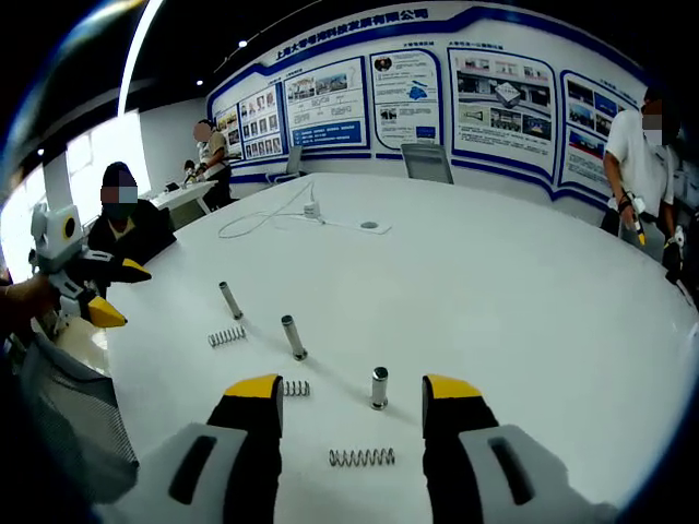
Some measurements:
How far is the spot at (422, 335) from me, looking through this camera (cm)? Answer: 25.3 centimeters
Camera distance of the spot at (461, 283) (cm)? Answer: 32.9 centimeters
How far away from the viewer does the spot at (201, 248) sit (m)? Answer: 0.514 meters
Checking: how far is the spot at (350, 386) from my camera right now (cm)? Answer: 20.5 centimeters
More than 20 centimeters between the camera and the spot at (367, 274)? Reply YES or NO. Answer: YES
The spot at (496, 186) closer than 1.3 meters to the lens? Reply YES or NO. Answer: NO
